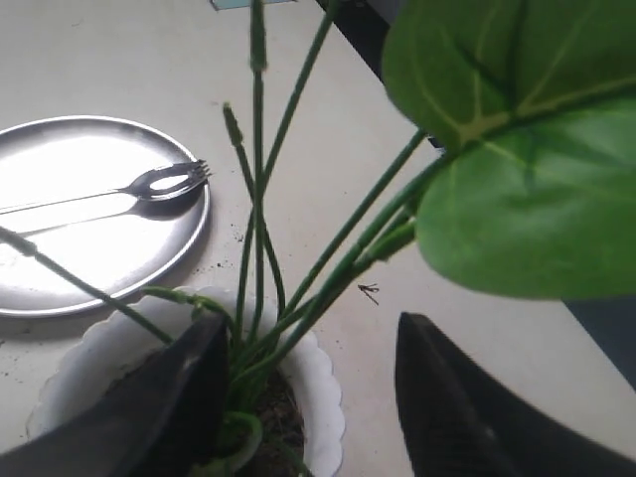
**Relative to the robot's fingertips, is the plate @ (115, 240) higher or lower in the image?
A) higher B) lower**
A)

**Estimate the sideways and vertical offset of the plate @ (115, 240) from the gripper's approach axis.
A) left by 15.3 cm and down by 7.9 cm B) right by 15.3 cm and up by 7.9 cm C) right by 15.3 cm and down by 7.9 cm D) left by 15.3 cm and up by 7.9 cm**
A)

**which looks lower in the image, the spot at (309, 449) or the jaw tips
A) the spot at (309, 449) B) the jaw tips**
A)

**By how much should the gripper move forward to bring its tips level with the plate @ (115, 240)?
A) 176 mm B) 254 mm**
B)

